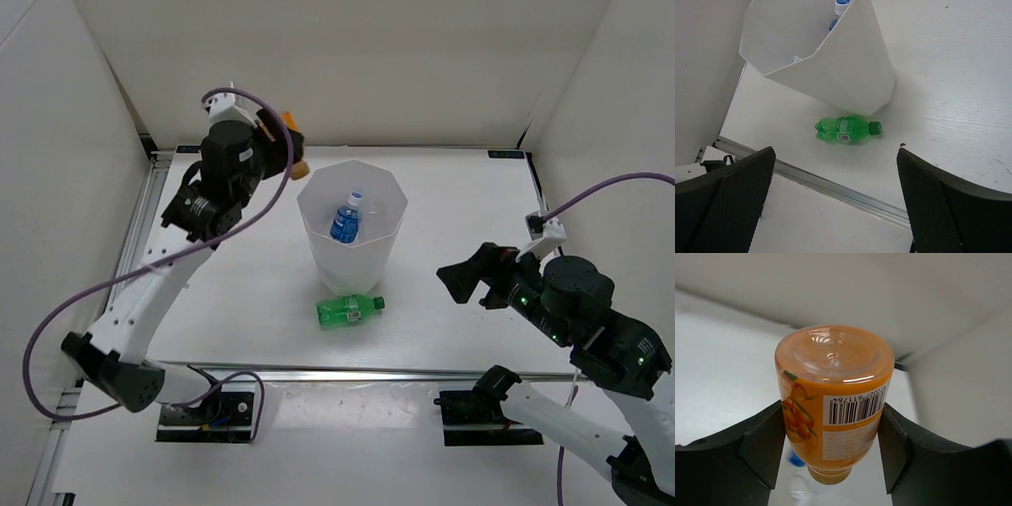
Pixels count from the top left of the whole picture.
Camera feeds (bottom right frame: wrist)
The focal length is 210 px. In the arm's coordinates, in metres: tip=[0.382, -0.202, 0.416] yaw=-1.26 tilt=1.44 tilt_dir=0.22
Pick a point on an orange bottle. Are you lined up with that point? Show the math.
Orange bottle: pixel (833, 379)
Going straight down, the gripper lands at: (730, 466)
Offset right in the picture ≈ -0.034 m, ignoring height (the point only appears right of the landing spot because of the viewpoint)
Offset up in the picture ≈ -0.018 m, ignoring height (the point only appears above the landing spot because of the viewpoint)
Picture right, in the arm's axes = (cos(yaw), sin(yaw)) = (cos(-1.26), sin(-1.26)) = (0.306, -0.952)
Picture up, in the arm's axes = (-sin(yaw), cos(yaw)) = (0.952, 0.306)
Move = offset right * picture right + offset up * picture up = -0.034 * (0.306, -0.952) + (-0.018) * (0.952, 0.306) = (-0.028, 0.027) m
New position = tip + move = (0.382, -0.202) + (-0.028, 0.027) = (0.354, -0.175) m
Distance to move = sqrt((-0.028)^2 + 0.027^2) = 0.039 m
Lined up (within 0.02 m)? 0.039 >= 0.02, so no
